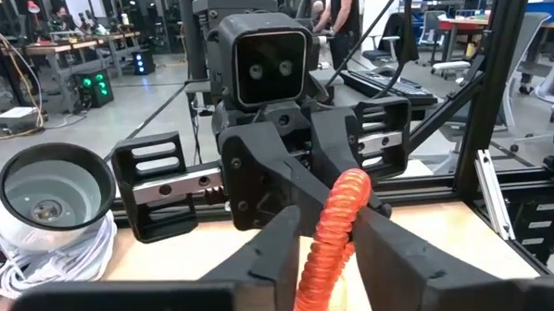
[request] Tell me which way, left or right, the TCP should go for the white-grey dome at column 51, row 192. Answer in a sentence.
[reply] Horizontally, the white-grey dome at column 51, row 192 is offset from the gripper to the left.
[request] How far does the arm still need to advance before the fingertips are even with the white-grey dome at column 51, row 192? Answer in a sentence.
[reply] Counting only the direction the gripper points, the white-grey dome at column 51, row 192 is ahead of the jaw tips by 9.7 inches.
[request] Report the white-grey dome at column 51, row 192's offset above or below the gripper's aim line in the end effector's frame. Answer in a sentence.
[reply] The up/down move of the end effector in its own frame that lines it up with the white-grey dome at column 51, row 192 is 4.3 inches down.
